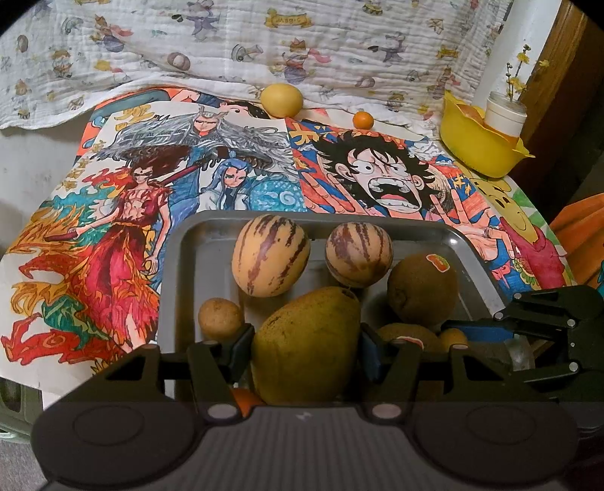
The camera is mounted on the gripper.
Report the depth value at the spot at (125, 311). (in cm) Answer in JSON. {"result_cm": 16.0}
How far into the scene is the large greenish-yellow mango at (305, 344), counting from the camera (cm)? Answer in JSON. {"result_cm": 12.4}
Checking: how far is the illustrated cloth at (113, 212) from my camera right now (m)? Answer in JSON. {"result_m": 0.195}
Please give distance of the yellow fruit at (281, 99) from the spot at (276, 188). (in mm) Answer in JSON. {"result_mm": 176}
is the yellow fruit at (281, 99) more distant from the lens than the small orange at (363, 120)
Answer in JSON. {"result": false}
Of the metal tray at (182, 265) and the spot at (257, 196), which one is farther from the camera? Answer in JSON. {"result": "spot at (257, 196)"}
